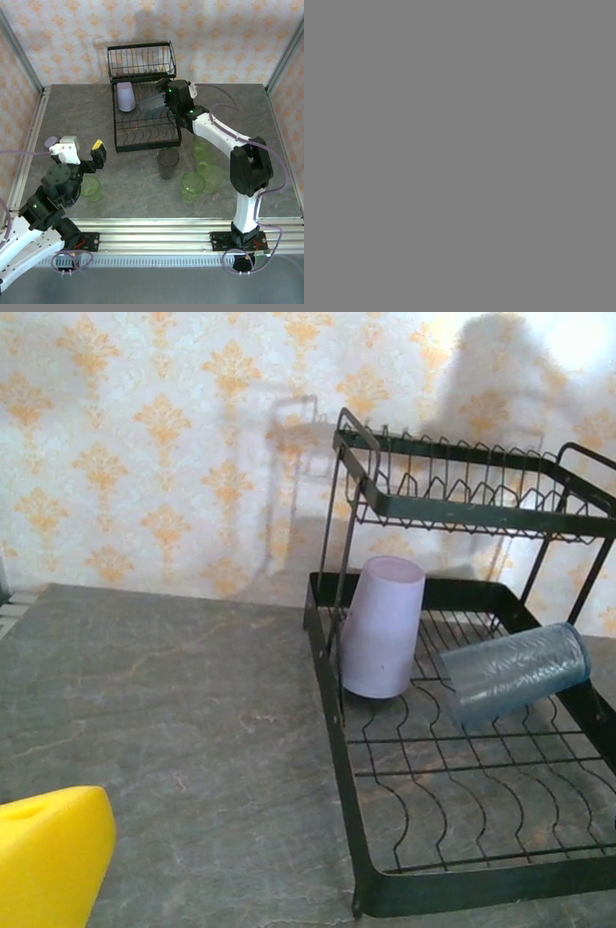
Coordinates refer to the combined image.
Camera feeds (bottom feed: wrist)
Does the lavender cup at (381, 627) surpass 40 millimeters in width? Yes
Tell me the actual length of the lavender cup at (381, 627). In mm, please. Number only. 143
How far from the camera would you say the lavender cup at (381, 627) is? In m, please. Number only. 0.480
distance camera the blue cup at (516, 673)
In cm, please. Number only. 49.8
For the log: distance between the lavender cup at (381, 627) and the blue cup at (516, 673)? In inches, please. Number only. 5.6
